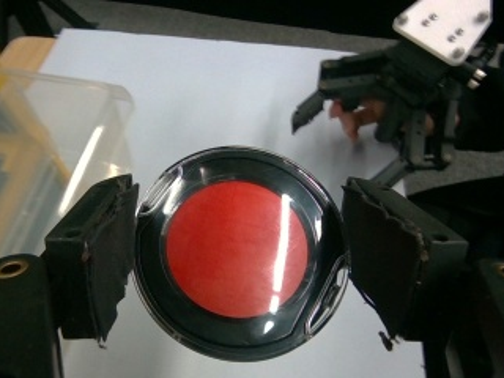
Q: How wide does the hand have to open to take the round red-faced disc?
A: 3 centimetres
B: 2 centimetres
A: A
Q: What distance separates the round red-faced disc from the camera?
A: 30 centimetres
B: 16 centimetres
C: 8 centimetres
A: C
